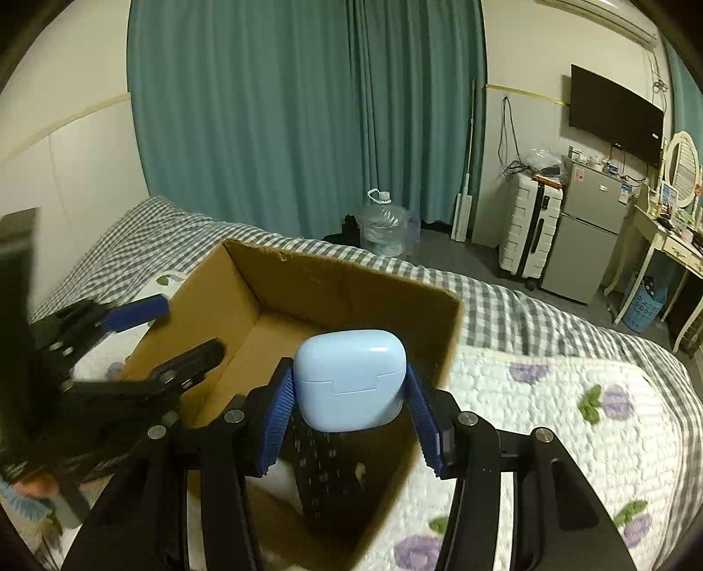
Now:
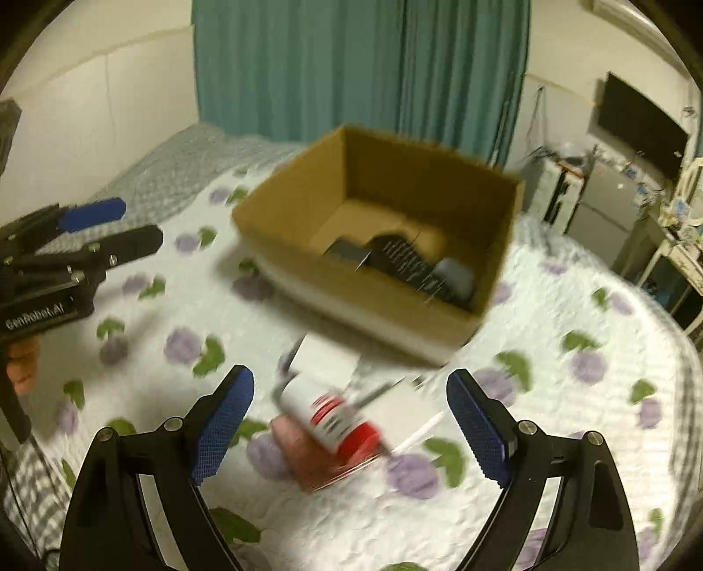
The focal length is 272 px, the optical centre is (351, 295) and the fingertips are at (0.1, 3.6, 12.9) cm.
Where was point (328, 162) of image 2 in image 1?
[221, 284]
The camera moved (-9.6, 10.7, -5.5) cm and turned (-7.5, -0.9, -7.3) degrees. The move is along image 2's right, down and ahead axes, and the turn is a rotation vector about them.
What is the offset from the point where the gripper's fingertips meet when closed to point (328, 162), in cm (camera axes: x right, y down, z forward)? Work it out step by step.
Match in image 1: (221, 284)
Lens distortion: too large to triangulate
Estimated depth: about 29.4 cm
Right of the camera: about -2.6 cm
Down from the camera: about -15.7 cm
From the fingertips = (right, down, depth) - fingertips = (-2.6, -15.7, 29.4) - (0.1, 3.6, 12.9) = (-2.7, -19.3, 16.5) cm
Between the fingers? no
